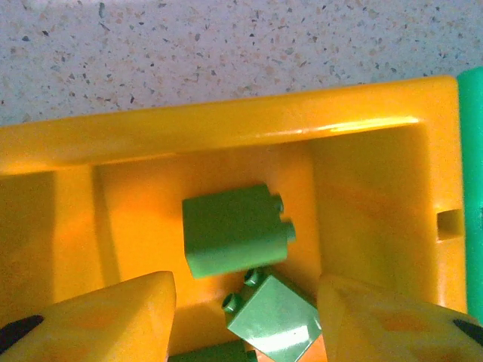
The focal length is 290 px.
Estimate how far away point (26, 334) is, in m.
0.058
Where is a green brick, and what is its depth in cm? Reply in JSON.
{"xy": [232, 351], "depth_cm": 14.2}
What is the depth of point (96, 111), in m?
0.133
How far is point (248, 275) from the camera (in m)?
0.138
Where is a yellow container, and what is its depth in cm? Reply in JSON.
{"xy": [361, 160], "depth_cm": 9.4}
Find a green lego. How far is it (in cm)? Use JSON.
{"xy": [235, 231], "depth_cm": 11.3}
